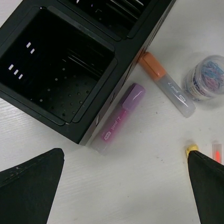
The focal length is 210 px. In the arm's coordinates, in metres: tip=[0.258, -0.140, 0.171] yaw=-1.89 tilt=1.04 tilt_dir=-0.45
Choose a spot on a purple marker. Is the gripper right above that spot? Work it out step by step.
Purple marker: at (119, 117)
Spot straight below the gripper: (105, 156)
Gap right in the image ≈ 0.018 m
Gap up in the image ≈ 0.054 m
Image right, in the arm's axes = (cos(yaw), sin(yaw)) = (cos(-1.89), sin(-1.89)) = (-0.314, -0.949)
Image up, in the arm's axes = (-sin(yaw), cos(yaw)) = (0.949, -0.314)
Move = gap right × image right + gap up × image up = 0.018 × (-0.314, -0.949) + 0.054 × (0.949, -0.314) = (0.046, -0.034) m
Goal = tip + move = (0.258, -0.140) + (0.046, -0.034) = (0.304, -0.174) m
Length of the move = √(0.046² + (-0.034)²) = 0.057 m
Lined up (within 0.02 m)? 0.057 ≥ 0.02, so no
